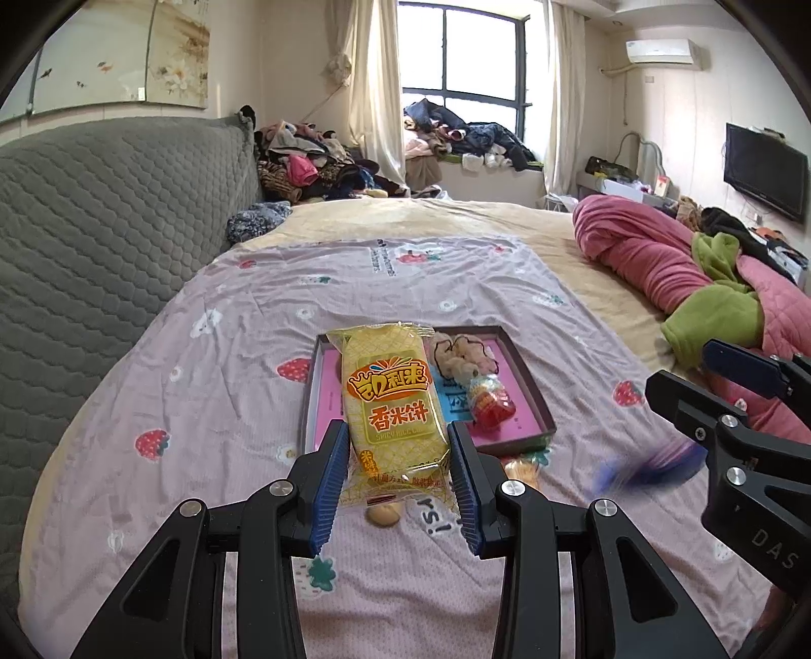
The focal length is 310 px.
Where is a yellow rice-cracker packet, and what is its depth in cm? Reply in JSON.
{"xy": [389, 406], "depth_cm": 12.5}
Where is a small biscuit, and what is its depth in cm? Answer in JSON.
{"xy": [383, 514], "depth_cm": 27.9}
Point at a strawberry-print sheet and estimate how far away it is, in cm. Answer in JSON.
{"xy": [227, 355], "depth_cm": 48.6}
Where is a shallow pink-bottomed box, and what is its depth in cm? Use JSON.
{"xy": [531, 400], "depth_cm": 40.7}
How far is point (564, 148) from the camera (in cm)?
221.8
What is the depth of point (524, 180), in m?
2.533
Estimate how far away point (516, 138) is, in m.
2.470
